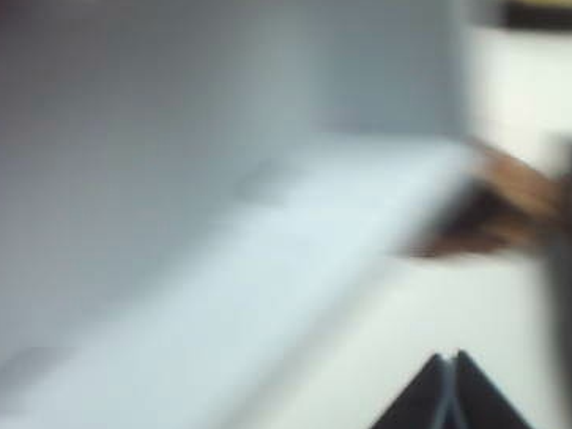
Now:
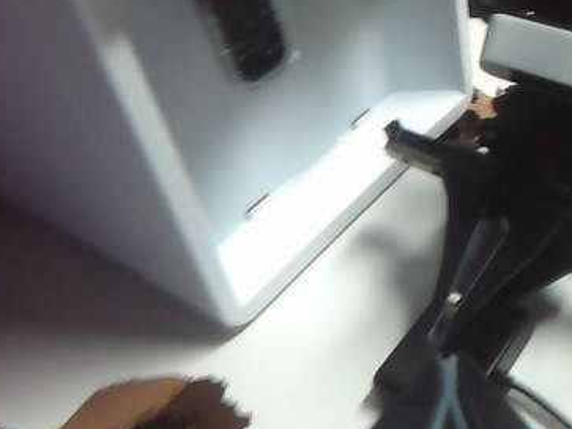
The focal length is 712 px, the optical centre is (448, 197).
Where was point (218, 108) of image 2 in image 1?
out of view
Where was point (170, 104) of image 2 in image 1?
out of view
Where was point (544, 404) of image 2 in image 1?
out of view
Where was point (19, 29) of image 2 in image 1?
out of view
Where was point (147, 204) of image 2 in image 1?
out of view
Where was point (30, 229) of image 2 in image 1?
out of view
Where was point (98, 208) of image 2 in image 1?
out of view
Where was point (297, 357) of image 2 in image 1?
out of view
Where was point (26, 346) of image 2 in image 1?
out of view
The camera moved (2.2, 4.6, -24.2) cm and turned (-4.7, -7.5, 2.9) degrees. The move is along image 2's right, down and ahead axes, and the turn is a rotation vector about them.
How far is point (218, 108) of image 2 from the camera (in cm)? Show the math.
In image 1: out of view, so can't triangulate
Estimated depth ≈ 38.4 cm
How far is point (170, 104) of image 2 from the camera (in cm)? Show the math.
In image 1: out of view, so can't triangulate
Estimated depth ≈ 36.1 cm
